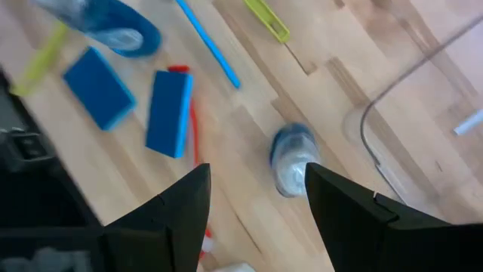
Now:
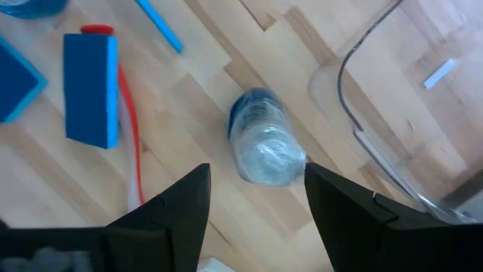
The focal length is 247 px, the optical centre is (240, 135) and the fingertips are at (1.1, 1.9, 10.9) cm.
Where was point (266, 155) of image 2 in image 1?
[296, 172]
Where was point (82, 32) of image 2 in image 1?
[168, 70]
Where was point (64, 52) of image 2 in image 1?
[154, 83]
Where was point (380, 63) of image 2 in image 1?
[411, 108]
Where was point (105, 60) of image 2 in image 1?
[183, 92]
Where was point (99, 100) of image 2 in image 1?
[174, 120]
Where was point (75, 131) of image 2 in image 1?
[152, 142]
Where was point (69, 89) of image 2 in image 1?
[153, 110]
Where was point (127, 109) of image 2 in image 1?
[193, 130]
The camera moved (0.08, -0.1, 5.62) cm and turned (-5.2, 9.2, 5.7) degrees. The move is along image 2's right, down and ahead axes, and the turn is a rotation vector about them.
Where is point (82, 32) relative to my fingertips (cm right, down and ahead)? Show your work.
In image 1: (168, 70)
Lens distortion: small
Without the rotation = (168, 70) rotated by (5.2, -9.2, -5.7) degrees = (112, 51)
Shift in x = 112 − 82 = 30 px
Pixels from centre = 112 − 240 = -128 px
Depth = (focal length × move right − pixels from centre × move ahead) / shift = (247 × 0.08 − (-128) × 5.62) / 30 = (19.76 − (-719.36)) / 30 = 739.12 / 30 = 24.6 cm
Right of the camera ≈ -15.9 cm
Down from the camera ≈ -10.4 cm
From the fingertips = (right, down, depth) − fingertips = (-15.9, -10.4, 24.6) − (1.1, 1.9, 10.9) = (-17.0, -12.3, 13.7) cm
Would the fingertips close on that exact spot? no
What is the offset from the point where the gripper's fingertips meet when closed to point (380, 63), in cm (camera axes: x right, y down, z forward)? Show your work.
In image 1: (411, 108)
Lens distortion: small
Without the rotation = (411, 108) rotated by (5.2, -9.2, -5.7) degrees = (356, 75)
Shift in x = 356 − 380 = -24 px
Pixels from centre = 356 − 240 = 116 px
Depth = (focal length × move right − pixels from centre × move ahead) / shift = (247 × 0.08 − 116 × 5.62) / (-24) = (19.76 − 651.92) / (-24) = -632.16 / (-24) = 26.3 cm
Right of the camera ≈ 15.2 cm
Down from the camera ≈ -7.8 cm
From the fingertips = (right, down, depth) − fingertips = (15.2, -7.8, 26.3) − (1.1, 1.9, 10.9) = (14.1, -9.7, 15.4) cm
Would the fingertips close on that exact spot? no
